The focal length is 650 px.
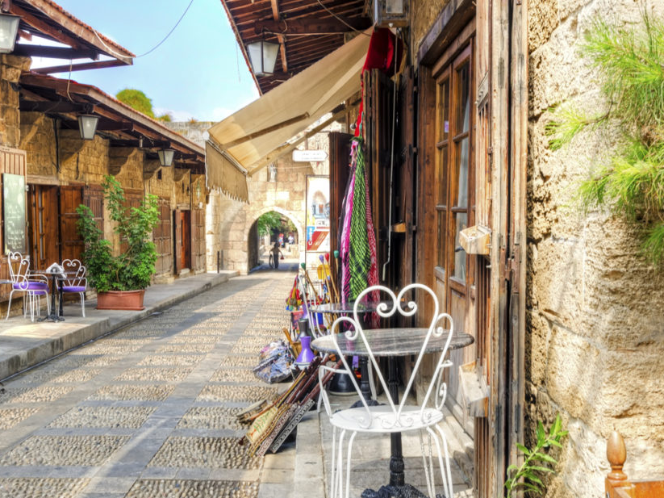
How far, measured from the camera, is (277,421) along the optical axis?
424 cm

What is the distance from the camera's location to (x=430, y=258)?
4.60 m

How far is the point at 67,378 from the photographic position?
21.2 feet

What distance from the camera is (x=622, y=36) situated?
1410mm

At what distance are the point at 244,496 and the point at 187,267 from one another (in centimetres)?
1643

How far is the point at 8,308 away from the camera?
355 inches

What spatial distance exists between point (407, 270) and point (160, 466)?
87.0 inches

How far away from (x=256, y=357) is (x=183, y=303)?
6312 mm

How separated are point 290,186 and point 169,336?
13.3m

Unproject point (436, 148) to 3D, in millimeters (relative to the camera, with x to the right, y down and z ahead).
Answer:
(725, -697, 4571)

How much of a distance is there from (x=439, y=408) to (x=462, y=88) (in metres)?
2.03

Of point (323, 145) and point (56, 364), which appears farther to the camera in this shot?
point (323, 145)

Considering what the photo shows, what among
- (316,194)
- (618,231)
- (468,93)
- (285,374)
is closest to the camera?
(618,231)

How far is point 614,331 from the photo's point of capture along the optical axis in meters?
1.73

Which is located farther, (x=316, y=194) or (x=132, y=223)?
(x=316, y=194)

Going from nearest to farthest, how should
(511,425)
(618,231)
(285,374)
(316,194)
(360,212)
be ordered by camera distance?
(618,231)
(511,425)
(360,212)
(285,374)
(316,194)

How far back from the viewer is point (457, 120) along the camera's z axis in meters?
4.02

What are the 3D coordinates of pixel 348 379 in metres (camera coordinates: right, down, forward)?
(0.13, 1.03, 5.13)

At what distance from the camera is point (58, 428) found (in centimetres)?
475

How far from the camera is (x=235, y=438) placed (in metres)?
4.55

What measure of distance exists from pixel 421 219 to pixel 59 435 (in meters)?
2.98

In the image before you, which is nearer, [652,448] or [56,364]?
[652,448]

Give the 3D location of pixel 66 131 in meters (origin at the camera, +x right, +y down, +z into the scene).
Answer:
(-4.75, -2.11, 11.72)
